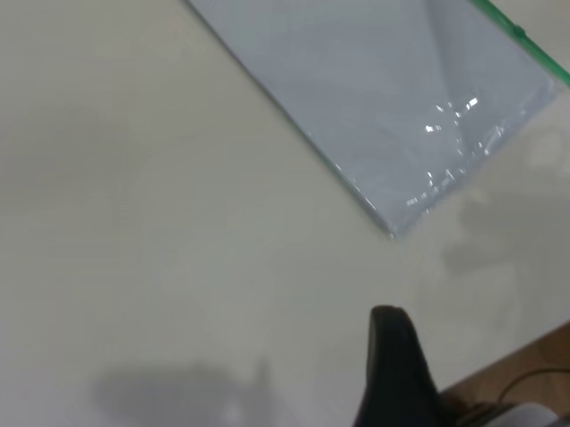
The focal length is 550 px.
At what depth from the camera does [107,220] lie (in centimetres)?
45.2

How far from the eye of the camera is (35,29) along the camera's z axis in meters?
0.484

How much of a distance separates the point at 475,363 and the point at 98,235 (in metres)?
0.333

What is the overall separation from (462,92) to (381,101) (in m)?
0.084

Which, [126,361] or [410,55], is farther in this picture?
[410,55]

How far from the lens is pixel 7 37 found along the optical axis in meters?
0.478

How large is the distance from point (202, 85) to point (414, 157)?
20.4 centimetres

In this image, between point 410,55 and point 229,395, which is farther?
point 410,55

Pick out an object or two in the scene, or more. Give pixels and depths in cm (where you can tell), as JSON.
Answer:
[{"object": "bag", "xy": [401, 98], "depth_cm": 52.3}, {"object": "cable", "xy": [541, 371]}]

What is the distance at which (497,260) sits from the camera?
49.8 cm

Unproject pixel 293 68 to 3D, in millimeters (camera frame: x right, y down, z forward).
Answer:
(8, -135, 513)

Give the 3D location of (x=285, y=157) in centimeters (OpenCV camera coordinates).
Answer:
(0.0, -5.0, 49.2)

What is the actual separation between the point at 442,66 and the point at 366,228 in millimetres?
184

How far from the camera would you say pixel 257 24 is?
0.518 meters

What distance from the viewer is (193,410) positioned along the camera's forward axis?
1.392ft

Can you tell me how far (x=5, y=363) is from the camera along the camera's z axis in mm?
413

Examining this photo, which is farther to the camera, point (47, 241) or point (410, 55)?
point (410, 55)

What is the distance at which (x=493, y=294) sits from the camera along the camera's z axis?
1.604 feet
